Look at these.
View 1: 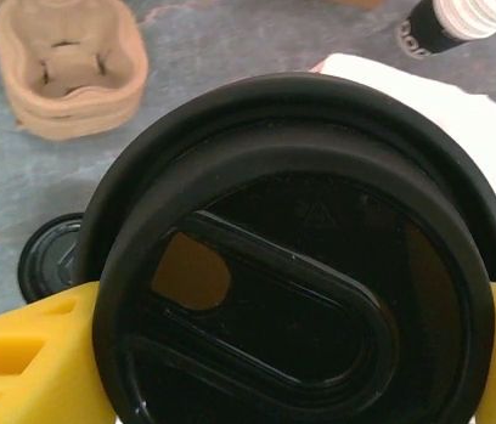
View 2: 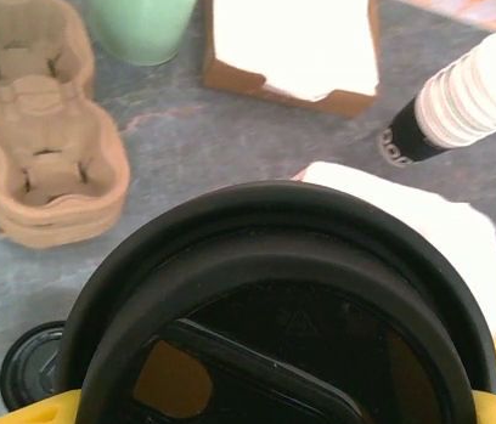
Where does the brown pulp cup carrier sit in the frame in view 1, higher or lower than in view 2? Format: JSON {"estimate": "higher"}
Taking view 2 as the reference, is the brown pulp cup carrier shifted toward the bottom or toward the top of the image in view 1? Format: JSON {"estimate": "toward the top"}
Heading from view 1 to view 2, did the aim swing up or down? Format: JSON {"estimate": "up"}
